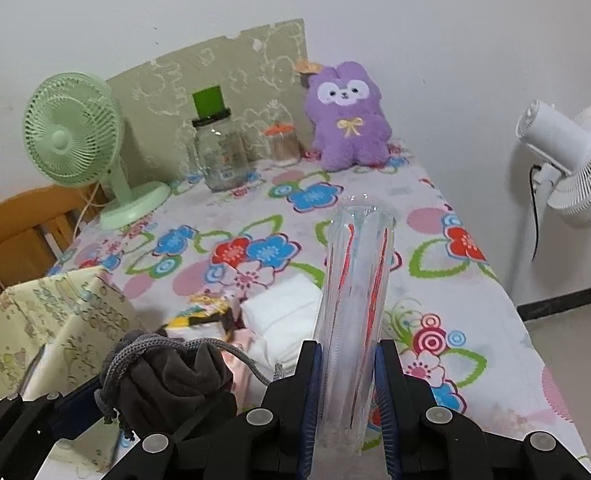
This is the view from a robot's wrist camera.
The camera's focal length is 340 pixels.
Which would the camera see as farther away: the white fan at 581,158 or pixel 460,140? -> pixel 460,140
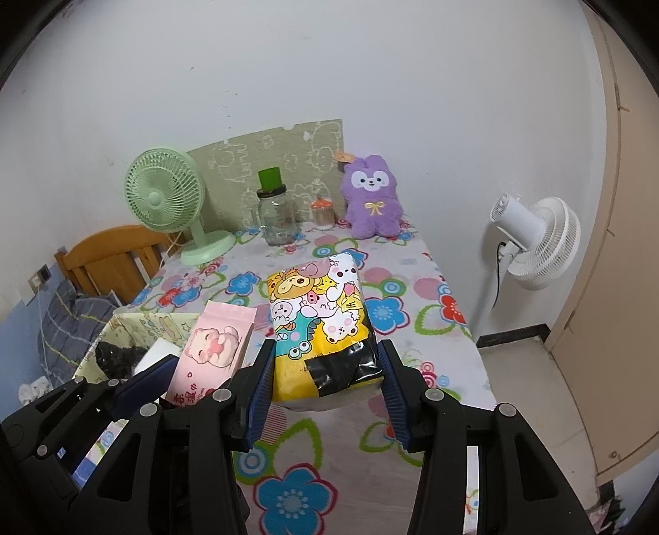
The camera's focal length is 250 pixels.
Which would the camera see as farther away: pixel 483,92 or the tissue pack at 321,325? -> pixel 483,92
